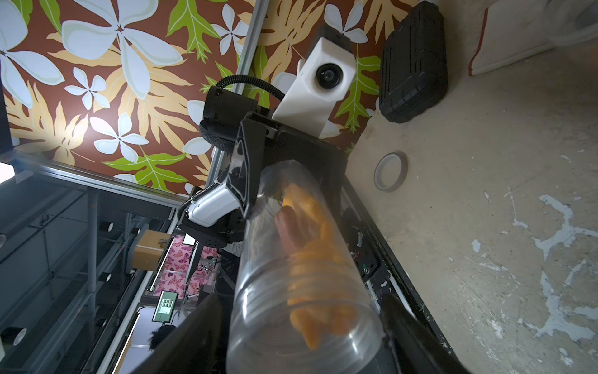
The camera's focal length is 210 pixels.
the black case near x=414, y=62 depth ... 45 cm
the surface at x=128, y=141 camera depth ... 63 cm
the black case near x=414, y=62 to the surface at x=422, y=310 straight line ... 46 cm
